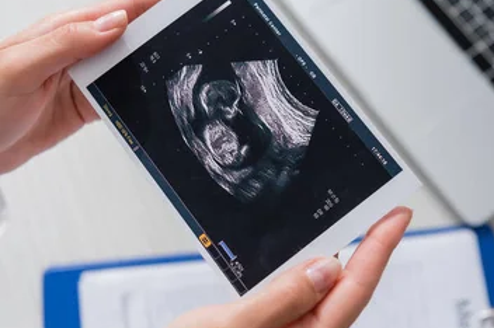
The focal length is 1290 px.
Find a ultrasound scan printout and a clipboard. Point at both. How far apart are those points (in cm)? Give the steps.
Ultrasound scan printout: at (243, 132), depth ≈ 78.0 cm
Clipboard: at (490, 327), depth ≈ 88.6 cm
Gap across the image ≈ 21.4 cm
Depth gap = 88.6 − 78.0 = 10.6 cm
Straight-line distance = √(gap across the image² + depth gap²) = √(21.4² + 10.6²) = 23.9 cm
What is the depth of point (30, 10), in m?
0.952
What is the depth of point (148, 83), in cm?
78.3
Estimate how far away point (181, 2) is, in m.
0.791
